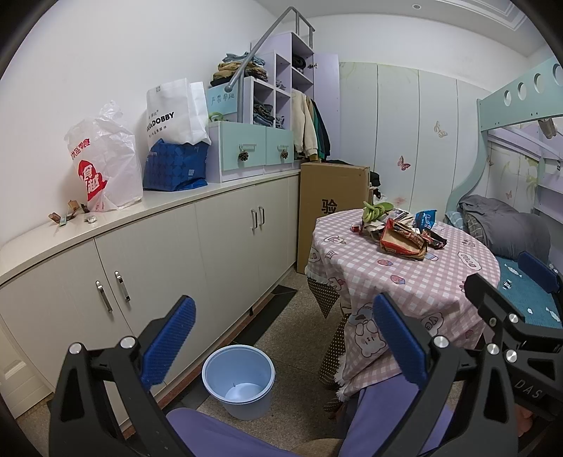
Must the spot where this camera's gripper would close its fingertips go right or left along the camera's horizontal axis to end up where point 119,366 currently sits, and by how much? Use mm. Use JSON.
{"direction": "left", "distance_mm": 57}

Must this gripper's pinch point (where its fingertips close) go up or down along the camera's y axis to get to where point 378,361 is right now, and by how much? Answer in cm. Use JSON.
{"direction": "down", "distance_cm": 23.4}

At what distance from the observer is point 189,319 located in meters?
0.102

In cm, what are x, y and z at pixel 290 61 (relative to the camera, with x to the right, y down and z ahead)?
(5.6, -129.8, 122.9)

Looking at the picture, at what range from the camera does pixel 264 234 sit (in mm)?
1184

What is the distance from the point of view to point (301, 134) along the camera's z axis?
145.2 cm

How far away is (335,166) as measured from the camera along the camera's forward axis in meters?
1.309

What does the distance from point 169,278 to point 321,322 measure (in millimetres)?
866

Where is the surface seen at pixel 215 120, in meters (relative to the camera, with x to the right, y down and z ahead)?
(-0.392, -0.663, 1.080)

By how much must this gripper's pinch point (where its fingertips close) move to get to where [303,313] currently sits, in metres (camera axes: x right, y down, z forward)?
(0.120, 0.437, 1.118)

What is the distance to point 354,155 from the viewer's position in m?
1.834

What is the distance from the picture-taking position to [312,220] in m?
1.489

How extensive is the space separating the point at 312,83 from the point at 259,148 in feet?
3.751

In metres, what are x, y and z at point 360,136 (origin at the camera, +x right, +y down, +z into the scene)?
(0.704, -0.905, 1.750)

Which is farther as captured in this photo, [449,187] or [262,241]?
[449,187]

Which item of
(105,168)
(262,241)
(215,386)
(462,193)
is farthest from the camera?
(462,193)

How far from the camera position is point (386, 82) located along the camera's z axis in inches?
56.82

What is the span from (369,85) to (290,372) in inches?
88.65

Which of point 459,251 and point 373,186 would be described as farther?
point 373,186

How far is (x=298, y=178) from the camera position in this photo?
146.1 cm

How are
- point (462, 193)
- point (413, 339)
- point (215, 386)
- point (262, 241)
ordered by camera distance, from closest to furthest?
point (413, 339), point (215, 386), point (262, 241), point (462, 193)

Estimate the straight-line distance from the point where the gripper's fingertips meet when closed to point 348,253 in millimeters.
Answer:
338

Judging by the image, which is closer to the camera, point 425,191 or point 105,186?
point 105,186

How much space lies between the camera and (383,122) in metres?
1.610

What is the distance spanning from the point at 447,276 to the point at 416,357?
0.395 meters

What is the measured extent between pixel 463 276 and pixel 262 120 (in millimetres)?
1198

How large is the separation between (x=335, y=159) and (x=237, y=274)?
1431 mm
